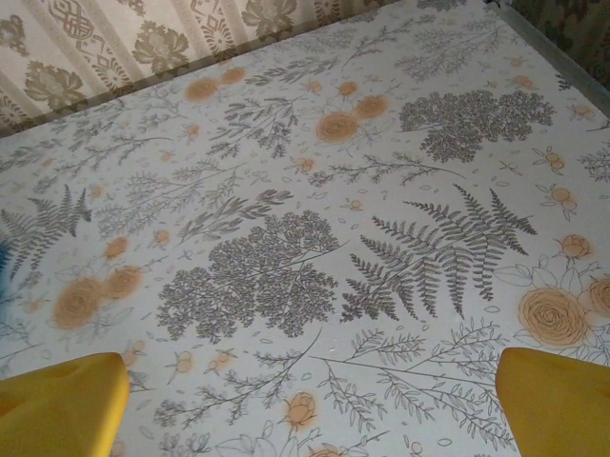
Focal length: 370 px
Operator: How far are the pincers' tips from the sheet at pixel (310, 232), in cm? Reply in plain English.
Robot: The Euclidean distance from the gripper fingertips to the sheet at pixel (310, 232) is 21.8 cm.
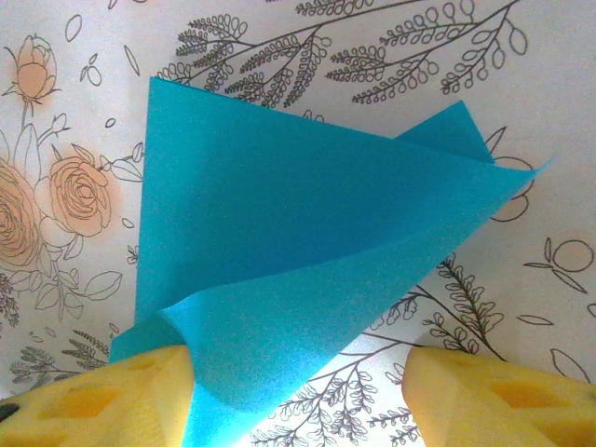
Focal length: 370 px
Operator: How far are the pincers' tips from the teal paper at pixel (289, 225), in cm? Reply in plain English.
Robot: The Euclidean distance from the gripper fingertips to the teal paper at pixel (289, 225) is 3.6 cm.
